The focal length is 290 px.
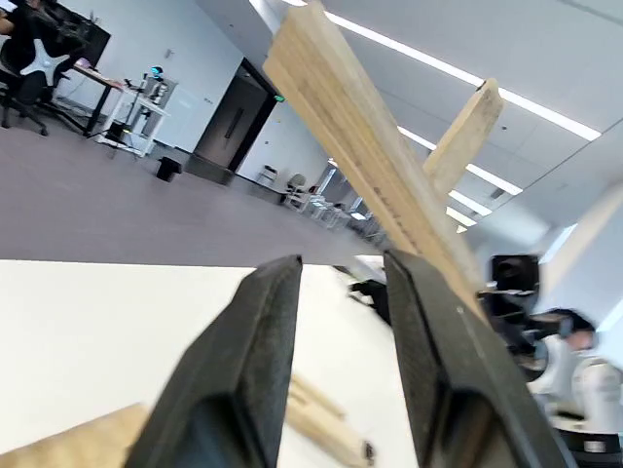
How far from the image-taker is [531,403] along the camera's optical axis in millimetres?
49

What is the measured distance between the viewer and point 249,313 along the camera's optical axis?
0.209ft

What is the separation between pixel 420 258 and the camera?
0.261ft

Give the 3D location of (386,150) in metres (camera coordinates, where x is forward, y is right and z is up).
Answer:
(0.143, 0.028, 0.048)

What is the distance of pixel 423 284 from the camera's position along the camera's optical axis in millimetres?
70

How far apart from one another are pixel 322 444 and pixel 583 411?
0.288m

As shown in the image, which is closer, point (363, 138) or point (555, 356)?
point (363, 138)

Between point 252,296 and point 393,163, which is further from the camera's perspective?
point 393,163

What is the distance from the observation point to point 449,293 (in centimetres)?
6.7

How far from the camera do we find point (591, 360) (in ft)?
1.077

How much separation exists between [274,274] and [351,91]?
0.096 meters

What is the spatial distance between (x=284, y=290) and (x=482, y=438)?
0.167 ft

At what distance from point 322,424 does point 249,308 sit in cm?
36.6

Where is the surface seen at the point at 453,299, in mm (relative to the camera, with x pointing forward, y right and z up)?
(66, 28, -11)

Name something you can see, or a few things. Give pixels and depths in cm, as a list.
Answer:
- raised leg (355, 161): 14.3 cm

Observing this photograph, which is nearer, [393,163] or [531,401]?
[531,401]

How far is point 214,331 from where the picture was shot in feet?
0.200

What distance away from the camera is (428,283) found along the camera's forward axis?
0.230 feet
